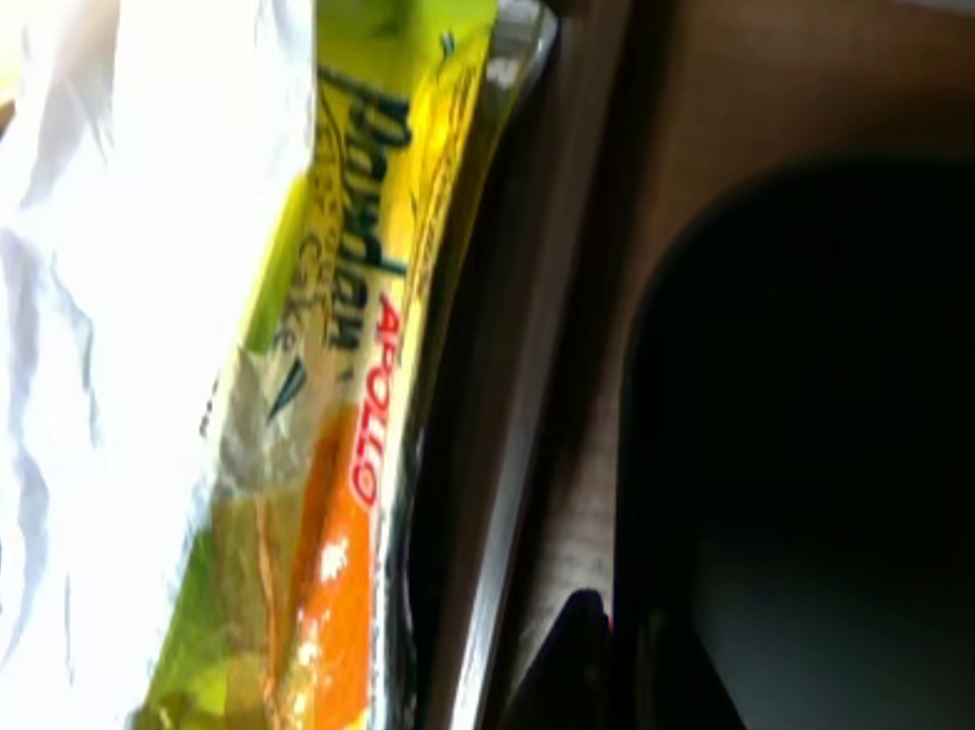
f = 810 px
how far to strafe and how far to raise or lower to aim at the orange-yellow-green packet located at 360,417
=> left by 36mm, then up by 16mm
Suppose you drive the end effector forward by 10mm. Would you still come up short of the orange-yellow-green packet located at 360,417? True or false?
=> true
